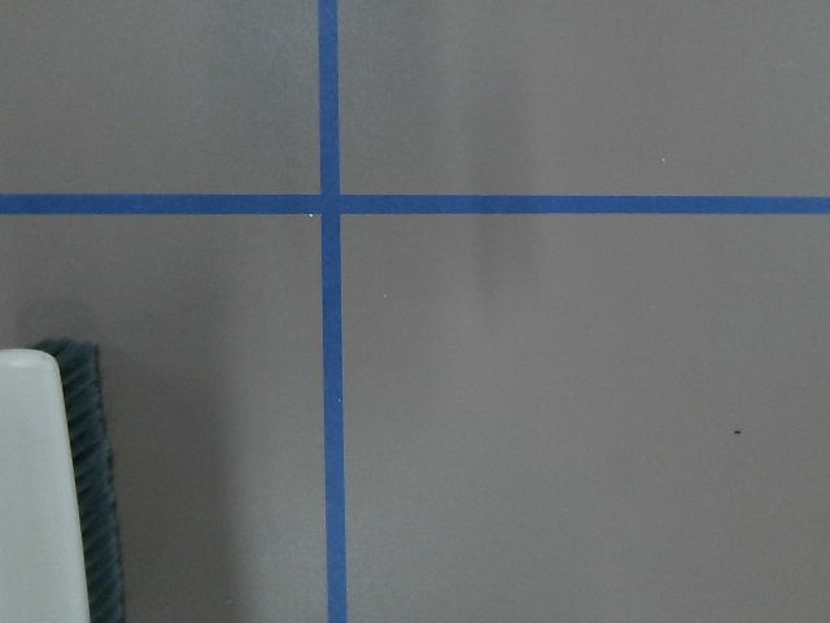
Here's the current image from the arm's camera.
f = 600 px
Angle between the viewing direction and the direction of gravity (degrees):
7
